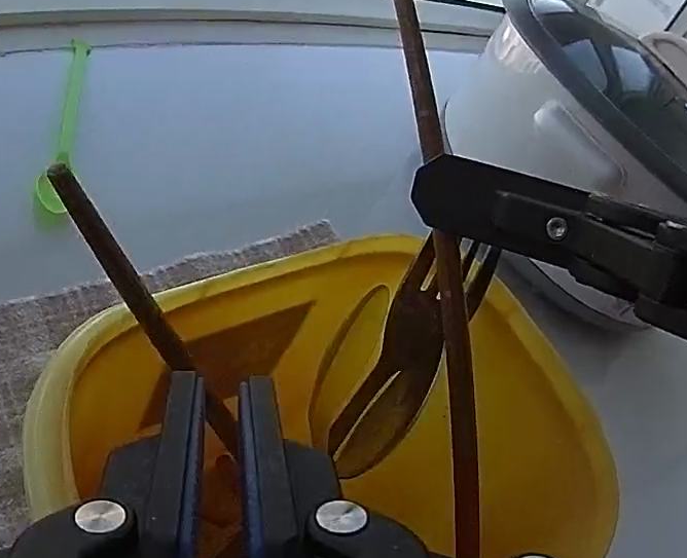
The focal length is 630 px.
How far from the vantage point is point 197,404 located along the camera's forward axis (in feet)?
0.352

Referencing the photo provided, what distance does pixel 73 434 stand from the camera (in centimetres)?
11.3

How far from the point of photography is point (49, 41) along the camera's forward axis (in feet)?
1.257

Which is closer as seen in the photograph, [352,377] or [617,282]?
[617,282]

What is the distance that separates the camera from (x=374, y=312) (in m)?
0.192

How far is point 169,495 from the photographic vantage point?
0.272 feet

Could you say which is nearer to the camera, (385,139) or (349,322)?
(349,322)

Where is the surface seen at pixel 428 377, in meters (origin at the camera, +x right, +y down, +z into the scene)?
(0.027, 0.030, 0.195)

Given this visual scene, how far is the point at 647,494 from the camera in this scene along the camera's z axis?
385mm

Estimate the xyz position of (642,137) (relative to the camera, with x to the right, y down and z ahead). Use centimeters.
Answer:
(18.1, -7.9, 34.2)

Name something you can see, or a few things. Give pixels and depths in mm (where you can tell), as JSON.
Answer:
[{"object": "chopstick", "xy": [411, 46]}, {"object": "container", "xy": [51, 407], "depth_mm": 109}, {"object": "wooden fork", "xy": [422, 304], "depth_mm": 186}, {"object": "green plastic spoon", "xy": [67, 129], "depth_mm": 338}, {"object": "white rice cooker", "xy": [607, 160], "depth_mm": 349}]

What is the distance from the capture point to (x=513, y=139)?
0.396m

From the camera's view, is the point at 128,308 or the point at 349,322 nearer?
the point at 128,308

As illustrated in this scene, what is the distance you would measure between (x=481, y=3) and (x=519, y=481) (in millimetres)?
732

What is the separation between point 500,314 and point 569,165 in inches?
8.16

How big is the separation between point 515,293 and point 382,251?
0.935 feet

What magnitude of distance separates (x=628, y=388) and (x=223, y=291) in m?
0.393

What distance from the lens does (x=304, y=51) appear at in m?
0.529
